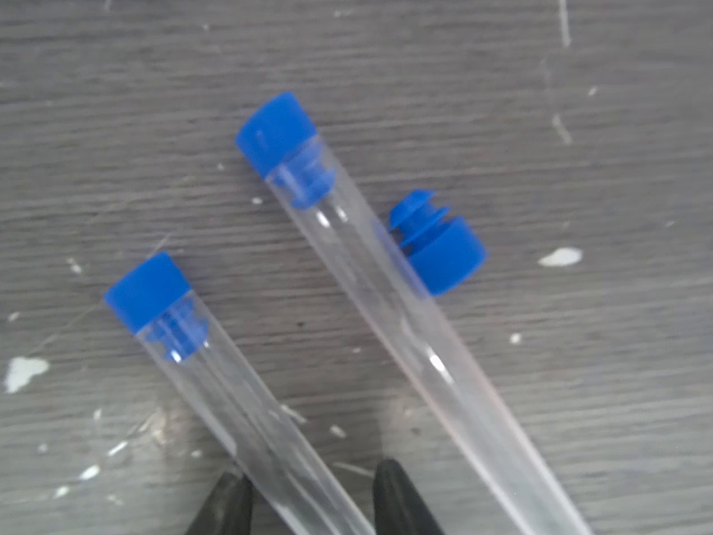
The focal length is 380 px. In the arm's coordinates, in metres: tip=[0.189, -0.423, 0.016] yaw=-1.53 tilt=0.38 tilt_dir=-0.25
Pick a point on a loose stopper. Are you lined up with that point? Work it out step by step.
Loose stopper: pixel (441, 248)
Where the gripper would land: (303, 486)
Offset right in the picture ~ 0.029 m
Offset up in the picture ~ 0.056 m
Picture right, in the arm's axes = (cos(yaw), sin(yaw)) = (cos(-1.53), sin(-1.53)) = (0.041, -0.999)
Picture up, in the arm's axes = (-sin(yaw), cos(yaw)) = (0.999, 0.041)
Move = offset right * picture right + offset up * picture up = 0.029 * (0.041, -0.999) + 0.056 * (0.999, 0.041) = (0.057, -0.027) m
New position = tip + move = (0.189, -0.423) + (0.057, -0.027) = (0.246, -0.450) m
Distance to move = sqrt(0.057**2 + (-0.027)**2) = 0.063 m
Lined up (within 0.02 m)? 0.063 >= 0.02, so no
